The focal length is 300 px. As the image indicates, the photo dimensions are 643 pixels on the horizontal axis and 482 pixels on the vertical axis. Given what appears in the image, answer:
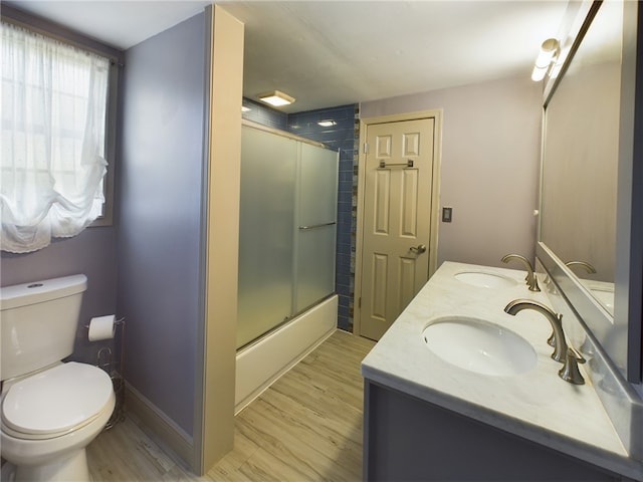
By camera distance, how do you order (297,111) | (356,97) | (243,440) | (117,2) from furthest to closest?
(297,111) > (356,97) > (243,440) > (117,2)

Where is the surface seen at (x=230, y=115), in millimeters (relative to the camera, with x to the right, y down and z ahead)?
(-436, -599, 1446)

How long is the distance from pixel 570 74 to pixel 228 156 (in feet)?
4.91

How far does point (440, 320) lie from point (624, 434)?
0.65m

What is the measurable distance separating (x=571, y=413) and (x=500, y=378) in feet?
0.51

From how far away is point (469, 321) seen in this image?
48.1 inches

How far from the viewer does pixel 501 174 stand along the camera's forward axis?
2242 millimetres

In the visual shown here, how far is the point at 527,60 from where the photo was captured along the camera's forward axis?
189 centimetres

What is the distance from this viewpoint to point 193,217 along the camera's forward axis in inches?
56.8

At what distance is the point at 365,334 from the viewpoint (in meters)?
2.93

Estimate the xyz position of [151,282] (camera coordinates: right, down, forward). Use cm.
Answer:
(-95, 23, 169)

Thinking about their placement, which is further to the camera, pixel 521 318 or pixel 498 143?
pixel 498 143

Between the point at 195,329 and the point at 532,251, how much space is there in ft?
7.42

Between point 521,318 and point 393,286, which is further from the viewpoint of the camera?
point 393,286

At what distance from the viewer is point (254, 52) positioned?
1855 mm

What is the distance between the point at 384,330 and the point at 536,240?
143 cm

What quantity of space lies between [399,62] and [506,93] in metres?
0.87

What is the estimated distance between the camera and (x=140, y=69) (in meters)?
1.71

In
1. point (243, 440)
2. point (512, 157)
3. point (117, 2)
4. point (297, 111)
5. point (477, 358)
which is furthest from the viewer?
point (297, 111)

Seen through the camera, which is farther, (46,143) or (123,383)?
(123,383)

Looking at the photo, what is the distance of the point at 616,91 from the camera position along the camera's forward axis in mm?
722

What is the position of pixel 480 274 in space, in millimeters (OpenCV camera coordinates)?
(1080, 228, 2047)

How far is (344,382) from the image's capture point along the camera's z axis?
2234mm
